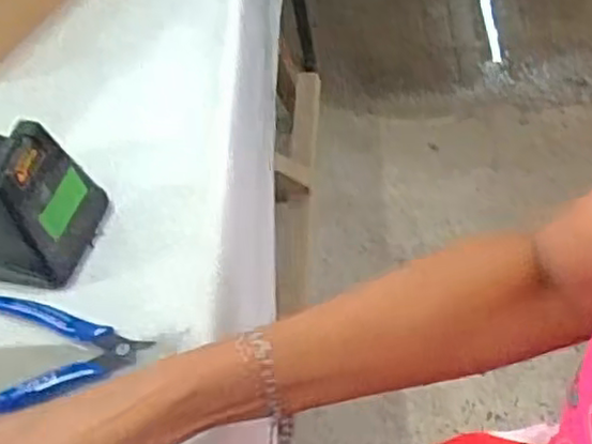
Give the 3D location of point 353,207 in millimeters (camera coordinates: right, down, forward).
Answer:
(133, -30, 1510)

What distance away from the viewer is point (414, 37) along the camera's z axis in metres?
1.822

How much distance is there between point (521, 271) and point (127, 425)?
208 mm

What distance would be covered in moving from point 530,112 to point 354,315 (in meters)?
1.343

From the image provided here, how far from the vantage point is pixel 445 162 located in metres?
1.589

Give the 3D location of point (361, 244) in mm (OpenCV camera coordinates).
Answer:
(143, 48, 1447)

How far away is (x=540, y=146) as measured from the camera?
1.617m

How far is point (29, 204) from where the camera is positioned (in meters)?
0.451

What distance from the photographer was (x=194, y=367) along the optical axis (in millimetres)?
338

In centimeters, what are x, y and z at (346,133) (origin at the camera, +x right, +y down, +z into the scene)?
(12.4, -19.5, 159.9)

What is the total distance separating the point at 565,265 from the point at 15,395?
1.052 feet

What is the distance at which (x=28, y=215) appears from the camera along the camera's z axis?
0.450m

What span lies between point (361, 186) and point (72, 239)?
108.7 centimetres

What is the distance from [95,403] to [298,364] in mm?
92

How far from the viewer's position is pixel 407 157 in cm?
159.0

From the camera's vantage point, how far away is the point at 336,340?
35.2 cm

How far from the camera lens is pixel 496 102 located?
5.292ft

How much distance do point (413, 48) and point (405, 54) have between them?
2.9 cm
